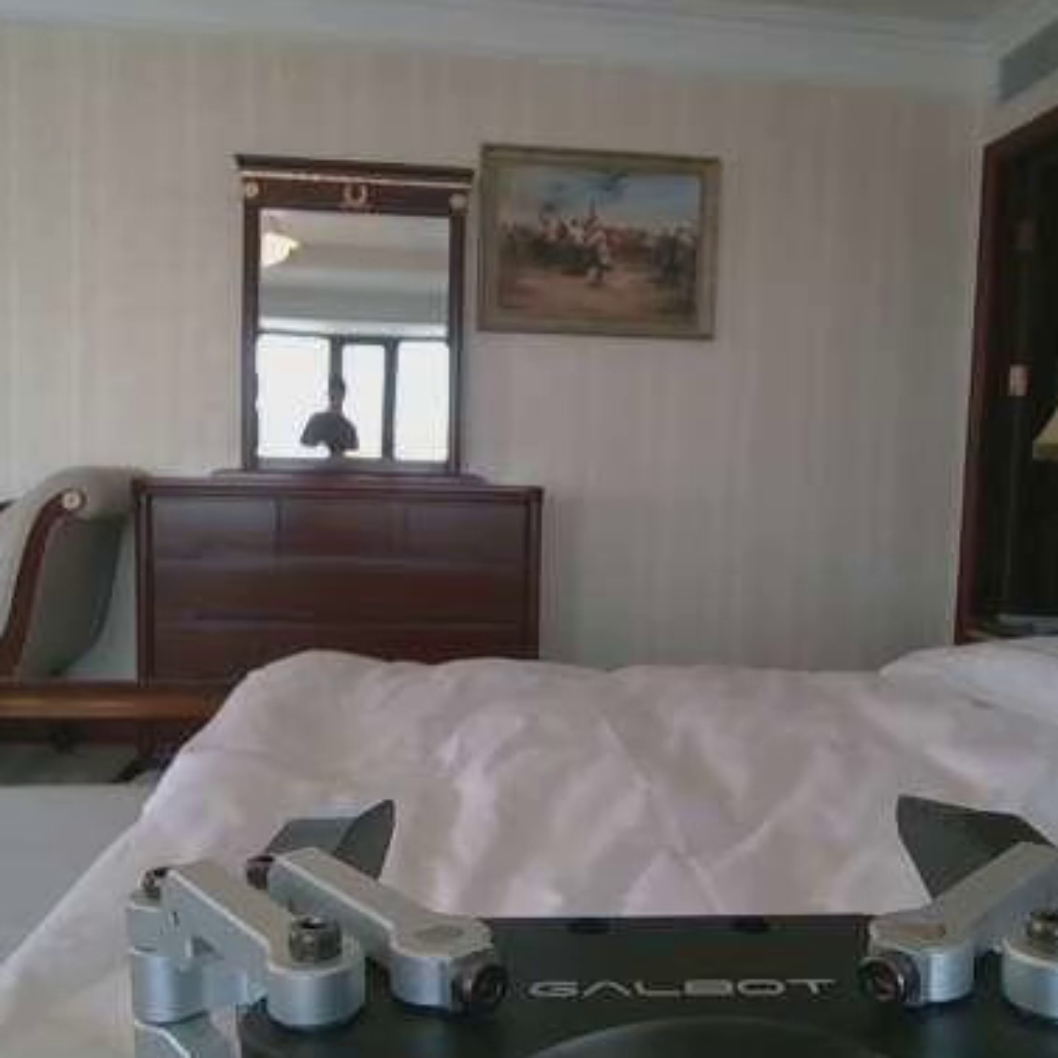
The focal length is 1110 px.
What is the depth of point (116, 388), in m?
3.514
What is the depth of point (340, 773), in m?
1.152
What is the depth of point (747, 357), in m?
3.828
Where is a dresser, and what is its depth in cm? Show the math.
Position in the image: (262, 568)
Opposite edges: (140, 578), (538, 571)
Span in the image = sqrt((538 - 140)^2 + (578 - 571)^2) = 398 px
Physical span: about 113.0 cm
Distance = focal length * physical span / span in the image = 1110 * 113.0 / 398 = 315.2 cm
